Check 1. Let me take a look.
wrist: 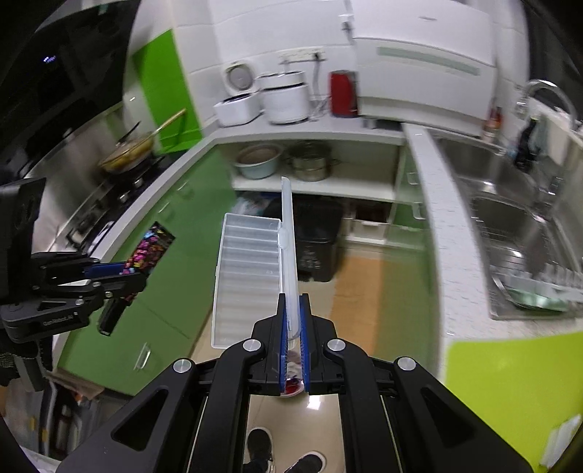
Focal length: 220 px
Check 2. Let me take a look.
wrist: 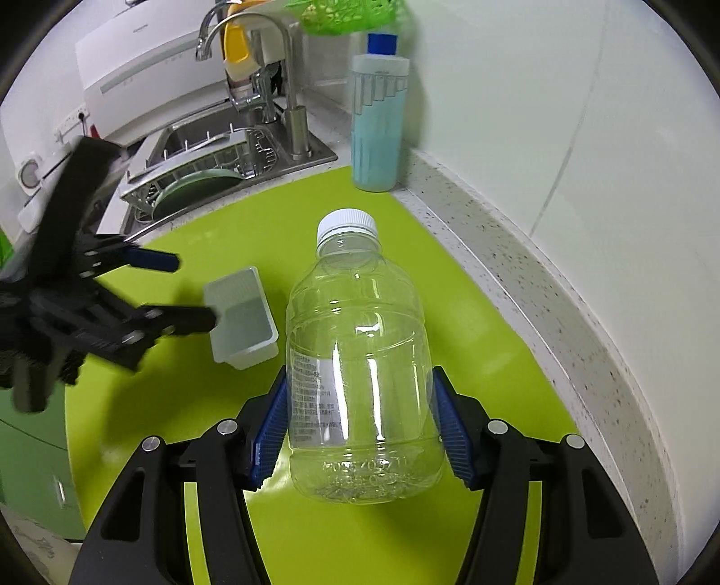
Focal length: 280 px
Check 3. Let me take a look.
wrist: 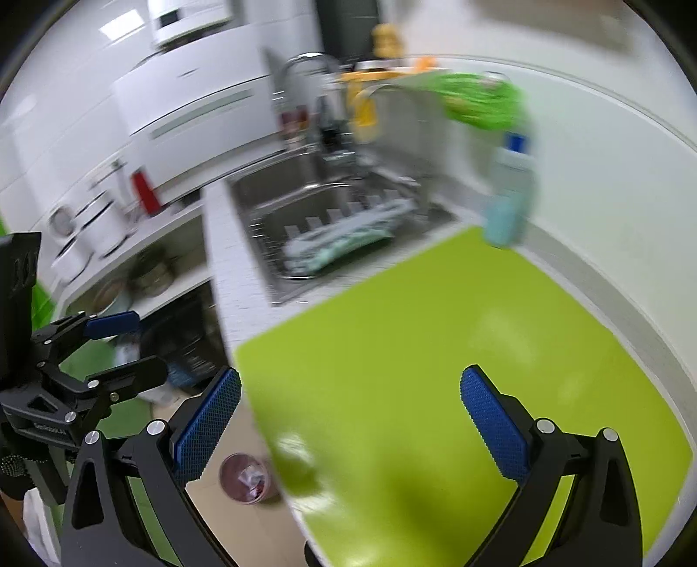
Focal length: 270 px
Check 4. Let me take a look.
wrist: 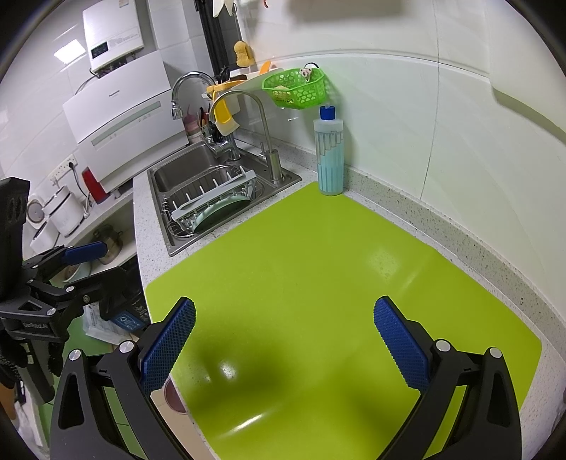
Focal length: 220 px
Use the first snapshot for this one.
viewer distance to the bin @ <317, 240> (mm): 1000
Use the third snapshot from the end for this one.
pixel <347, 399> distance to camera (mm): 86
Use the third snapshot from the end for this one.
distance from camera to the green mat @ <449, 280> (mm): 265
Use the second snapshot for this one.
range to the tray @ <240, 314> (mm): 204
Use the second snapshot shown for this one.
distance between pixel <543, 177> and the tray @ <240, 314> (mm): 270
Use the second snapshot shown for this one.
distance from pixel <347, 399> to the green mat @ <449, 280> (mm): 208
